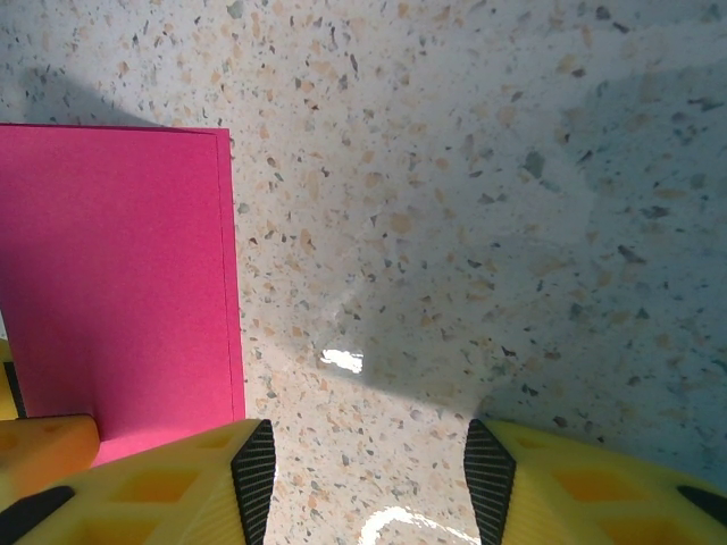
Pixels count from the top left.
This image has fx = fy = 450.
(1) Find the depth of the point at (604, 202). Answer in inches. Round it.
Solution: About 3 in
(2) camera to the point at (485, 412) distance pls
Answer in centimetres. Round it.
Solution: About 9 cm
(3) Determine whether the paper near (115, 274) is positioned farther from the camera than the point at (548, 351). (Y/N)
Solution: Y
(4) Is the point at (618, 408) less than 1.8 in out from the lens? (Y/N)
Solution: N
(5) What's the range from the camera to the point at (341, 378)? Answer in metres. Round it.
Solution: About 0.11 m
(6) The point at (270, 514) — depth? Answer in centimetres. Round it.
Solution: About 14 cm
